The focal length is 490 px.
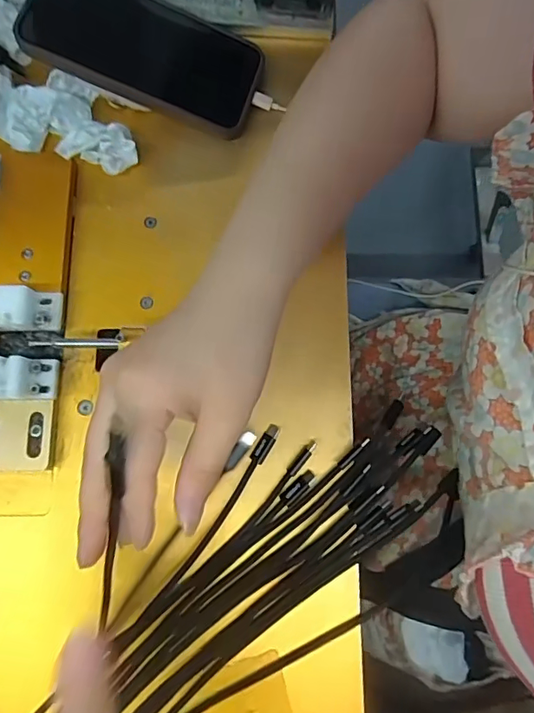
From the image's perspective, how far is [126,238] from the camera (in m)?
0.351

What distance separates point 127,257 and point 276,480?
18.6 cm

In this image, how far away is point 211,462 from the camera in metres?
0.212

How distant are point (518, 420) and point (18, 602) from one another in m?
0.304

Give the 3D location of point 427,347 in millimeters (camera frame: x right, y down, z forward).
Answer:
(141, -10, 427)

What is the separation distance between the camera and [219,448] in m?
0.212

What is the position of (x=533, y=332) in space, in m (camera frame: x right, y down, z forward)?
(0.131, -0.013, 0.240)

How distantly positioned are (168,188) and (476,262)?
36.95 inches

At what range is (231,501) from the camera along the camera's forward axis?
1.038ft

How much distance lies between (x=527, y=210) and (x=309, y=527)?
0.244 m

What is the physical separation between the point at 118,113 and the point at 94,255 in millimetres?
111

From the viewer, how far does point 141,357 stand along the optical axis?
19.9 cm

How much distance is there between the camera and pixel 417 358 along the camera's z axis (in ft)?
1.418

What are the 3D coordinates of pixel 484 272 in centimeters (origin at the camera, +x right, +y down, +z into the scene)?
(49.7, -19.6, 111.2)

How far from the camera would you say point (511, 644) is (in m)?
0.248

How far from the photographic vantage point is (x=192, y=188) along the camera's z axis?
13.94 inches

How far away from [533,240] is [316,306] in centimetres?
13.2

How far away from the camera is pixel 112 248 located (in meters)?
0.349

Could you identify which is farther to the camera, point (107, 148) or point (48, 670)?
point (107, 148)
